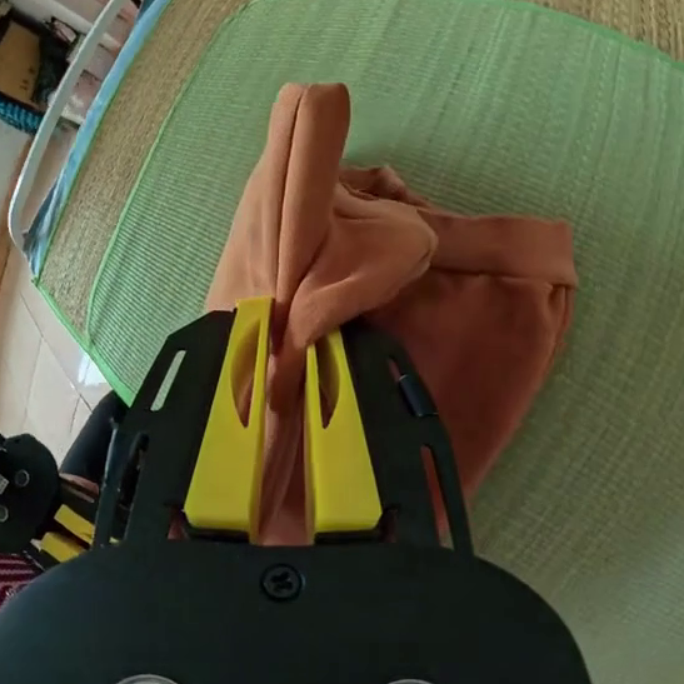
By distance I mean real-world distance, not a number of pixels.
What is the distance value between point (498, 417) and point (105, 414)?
20.41 inches

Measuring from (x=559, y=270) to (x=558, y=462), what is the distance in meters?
0.156

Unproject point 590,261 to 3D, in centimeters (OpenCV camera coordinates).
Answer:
(21.9, -6.3, 26.1)

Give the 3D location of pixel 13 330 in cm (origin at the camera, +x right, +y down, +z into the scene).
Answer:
(-221.5, -3.4, 167.7)

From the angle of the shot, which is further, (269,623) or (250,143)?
(250,143)

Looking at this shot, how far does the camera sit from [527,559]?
261 mm

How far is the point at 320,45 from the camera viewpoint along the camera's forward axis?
0.346 metres

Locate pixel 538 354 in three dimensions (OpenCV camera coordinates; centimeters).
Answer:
(14.7, 1.1, 24.2)

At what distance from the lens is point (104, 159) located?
499mm

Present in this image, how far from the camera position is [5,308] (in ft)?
5.752

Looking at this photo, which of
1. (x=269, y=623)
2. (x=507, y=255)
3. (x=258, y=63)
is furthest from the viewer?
(x=258, y=63)

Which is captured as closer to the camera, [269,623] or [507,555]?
[269,623]

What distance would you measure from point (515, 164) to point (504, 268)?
117mm

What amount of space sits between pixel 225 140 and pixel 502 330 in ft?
1.314

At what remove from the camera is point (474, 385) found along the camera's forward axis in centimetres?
25.3

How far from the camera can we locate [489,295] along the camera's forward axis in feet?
0.826

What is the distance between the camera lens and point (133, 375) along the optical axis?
42.6 centimetres

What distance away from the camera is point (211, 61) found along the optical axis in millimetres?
413

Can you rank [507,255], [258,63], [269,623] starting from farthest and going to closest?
1. [258,63]
2. [507,255]
3. [269,623]

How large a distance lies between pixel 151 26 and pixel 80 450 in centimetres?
86.2

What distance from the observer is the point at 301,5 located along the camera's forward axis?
354 millimetres

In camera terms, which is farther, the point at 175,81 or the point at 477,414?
the point at 175,81

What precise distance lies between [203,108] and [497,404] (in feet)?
1.730
